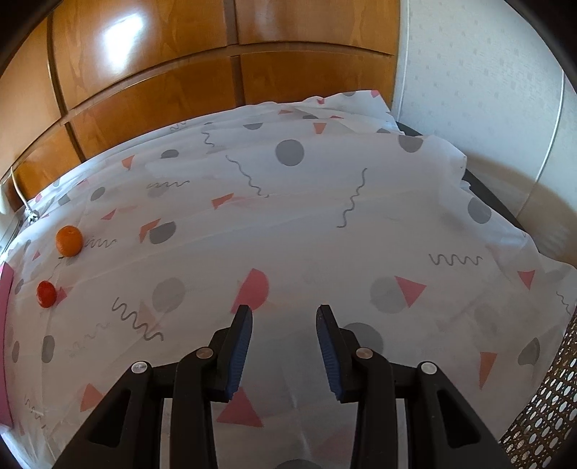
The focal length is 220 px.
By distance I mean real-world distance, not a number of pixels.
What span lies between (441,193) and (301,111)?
0.28 meters

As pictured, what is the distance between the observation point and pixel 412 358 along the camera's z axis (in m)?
0.11

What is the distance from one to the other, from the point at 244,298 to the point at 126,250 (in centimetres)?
13.8

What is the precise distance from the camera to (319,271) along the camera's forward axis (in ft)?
0.52

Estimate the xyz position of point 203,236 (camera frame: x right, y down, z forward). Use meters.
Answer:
(-0.070, -0.013, 0.186)

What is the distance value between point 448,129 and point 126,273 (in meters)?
0.59

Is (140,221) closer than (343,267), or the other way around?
(343,267)

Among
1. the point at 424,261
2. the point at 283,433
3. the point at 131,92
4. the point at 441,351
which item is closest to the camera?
the point at 283,433

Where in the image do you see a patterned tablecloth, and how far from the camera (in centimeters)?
(325, 224), 18.8 centimeters

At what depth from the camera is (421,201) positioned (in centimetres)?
20.2

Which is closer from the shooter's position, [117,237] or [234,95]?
[117,237]

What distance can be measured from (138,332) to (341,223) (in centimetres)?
18.7

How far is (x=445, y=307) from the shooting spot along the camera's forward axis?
0.13 metres

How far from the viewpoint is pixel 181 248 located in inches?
7.03

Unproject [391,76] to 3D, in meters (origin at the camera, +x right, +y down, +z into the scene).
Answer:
(0.268, -0.434, 0.372)

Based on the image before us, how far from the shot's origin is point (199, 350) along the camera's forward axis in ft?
0.25

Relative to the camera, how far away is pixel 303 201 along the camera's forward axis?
0.21 meters

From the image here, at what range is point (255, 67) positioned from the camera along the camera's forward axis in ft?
1.03
